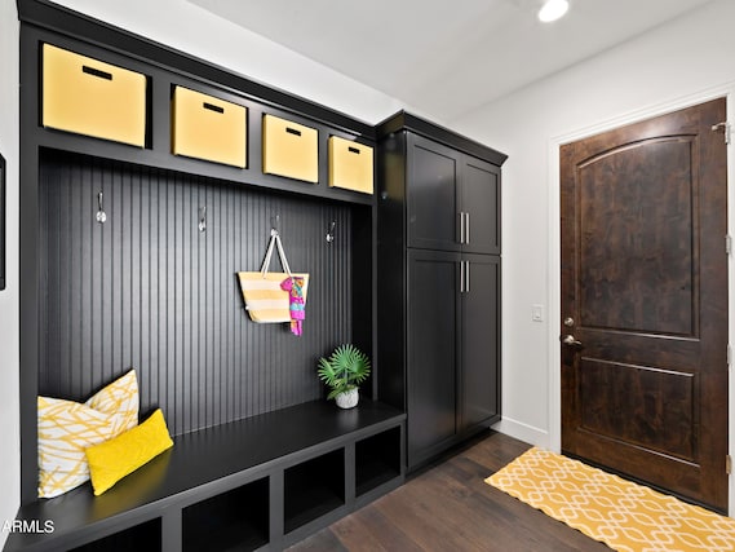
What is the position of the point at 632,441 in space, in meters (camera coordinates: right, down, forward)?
(1.64, 1.02, 2.11)

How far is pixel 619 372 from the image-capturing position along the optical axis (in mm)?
2165

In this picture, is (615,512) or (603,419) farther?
(603,419)

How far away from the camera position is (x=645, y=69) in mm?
2075

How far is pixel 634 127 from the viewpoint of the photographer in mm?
2109

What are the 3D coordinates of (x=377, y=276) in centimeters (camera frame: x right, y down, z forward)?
(7, 0, 229)

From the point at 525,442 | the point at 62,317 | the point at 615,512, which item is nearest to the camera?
the point at 62,317

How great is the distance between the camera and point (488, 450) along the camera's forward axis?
2.52m

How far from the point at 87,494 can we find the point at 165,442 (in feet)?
1.05

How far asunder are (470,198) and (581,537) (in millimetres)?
2066

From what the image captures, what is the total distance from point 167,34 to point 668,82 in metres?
2.82

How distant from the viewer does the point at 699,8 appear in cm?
186

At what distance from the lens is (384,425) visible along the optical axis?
1.99m

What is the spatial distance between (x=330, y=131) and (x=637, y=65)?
1.94m

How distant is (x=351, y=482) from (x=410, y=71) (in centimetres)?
271

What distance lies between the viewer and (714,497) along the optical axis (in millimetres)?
1813

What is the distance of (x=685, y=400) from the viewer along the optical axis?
1.91 m

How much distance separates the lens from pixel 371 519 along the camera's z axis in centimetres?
182

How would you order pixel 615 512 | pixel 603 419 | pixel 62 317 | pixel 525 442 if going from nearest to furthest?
pixel 62 317
pixel 615 512
pixel 603 419
pixel 525 442

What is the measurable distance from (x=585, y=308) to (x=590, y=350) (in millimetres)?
286

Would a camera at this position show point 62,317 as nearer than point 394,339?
Yes

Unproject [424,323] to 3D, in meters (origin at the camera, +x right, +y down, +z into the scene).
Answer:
(0.37, 0.30, 2.20)

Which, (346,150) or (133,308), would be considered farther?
(346,150)
